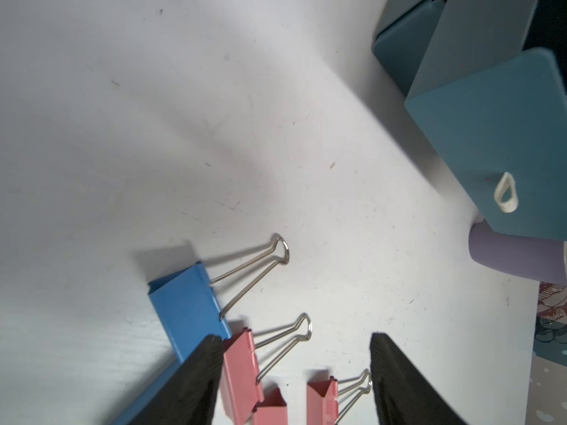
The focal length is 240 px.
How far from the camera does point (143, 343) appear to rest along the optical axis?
5.89 inches

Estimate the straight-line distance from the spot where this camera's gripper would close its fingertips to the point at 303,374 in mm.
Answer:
137

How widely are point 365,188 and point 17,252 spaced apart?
24.7cm

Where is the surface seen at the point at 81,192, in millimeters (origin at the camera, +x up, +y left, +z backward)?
(10, 108, -135)

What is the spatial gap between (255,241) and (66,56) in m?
0.145

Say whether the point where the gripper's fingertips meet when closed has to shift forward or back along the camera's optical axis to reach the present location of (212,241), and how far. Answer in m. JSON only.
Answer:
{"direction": "forward", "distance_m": 0.072}

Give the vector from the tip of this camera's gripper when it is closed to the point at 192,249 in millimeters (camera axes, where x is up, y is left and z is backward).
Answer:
(26, 65, -66)

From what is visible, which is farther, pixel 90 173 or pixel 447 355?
pixel 447 355

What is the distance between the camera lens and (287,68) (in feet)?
0.643

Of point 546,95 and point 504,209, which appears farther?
point 504,209

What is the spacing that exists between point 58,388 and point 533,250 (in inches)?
17.94

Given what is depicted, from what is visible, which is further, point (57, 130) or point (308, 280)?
point (308, 280)

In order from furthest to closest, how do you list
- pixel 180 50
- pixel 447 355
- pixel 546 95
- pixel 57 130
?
pixel 447 355 > pixel 180 50 > pixel 57 130 > pixel 546 95

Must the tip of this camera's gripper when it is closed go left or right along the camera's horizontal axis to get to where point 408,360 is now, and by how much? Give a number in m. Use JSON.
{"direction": "right", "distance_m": 0.035}

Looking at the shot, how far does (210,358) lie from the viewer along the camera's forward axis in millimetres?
86

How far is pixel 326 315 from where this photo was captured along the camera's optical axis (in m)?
0.217

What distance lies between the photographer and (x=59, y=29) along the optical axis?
0.129 m

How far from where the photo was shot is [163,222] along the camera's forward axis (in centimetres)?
15.4

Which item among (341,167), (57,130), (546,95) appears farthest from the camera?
(341,167)

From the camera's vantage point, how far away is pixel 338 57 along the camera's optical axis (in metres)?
0.223

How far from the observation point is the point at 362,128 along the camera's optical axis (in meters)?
0.239

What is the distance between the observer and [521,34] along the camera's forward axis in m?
0.104

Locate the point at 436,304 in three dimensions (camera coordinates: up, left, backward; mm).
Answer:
(-115, -204, -308)

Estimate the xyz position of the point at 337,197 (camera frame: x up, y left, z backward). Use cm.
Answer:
(1.4, -5.2, -22.3)

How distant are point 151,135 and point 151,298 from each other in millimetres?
89

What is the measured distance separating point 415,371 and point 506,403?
1.960ft

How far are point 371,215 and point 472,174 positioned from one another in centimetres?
9.3
